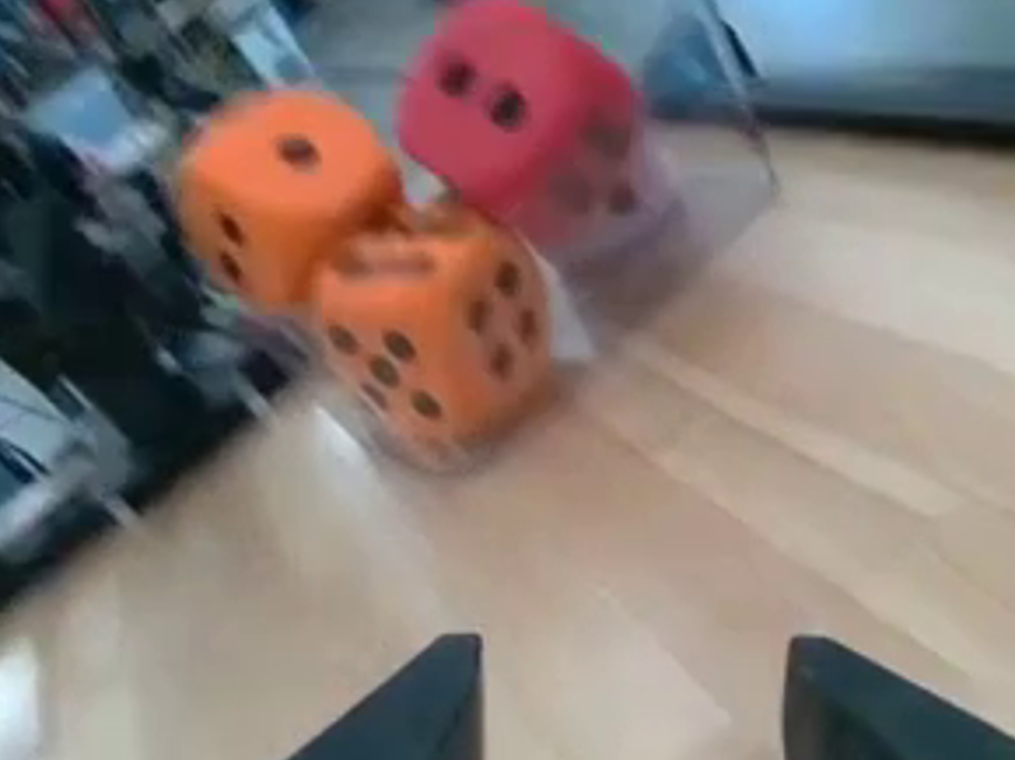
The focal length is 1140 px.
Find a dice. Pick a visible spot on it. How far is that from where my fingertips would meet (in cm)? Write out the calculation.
Where the fingertips would meet: at (650, 686), depth ≈ 10.9 cm
Dice: at (285, 180), depth ≈ 50.5 cm
Ahead = object depth - fingertip depth = 50.5 - 10.9 = 39.6 cm
Right of the fingertips ≈ -12.4 cm
Down from the fingertips ≈ -15.7 cm
Distance = √(ahead² + right² + down²) = √(39.6² + (-12.4)² + (-15.7)²) = 44.4 cm
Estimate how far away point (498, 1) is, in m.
0.476
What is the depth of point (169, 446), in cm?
70.5
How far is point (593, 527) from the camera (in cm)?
42.3
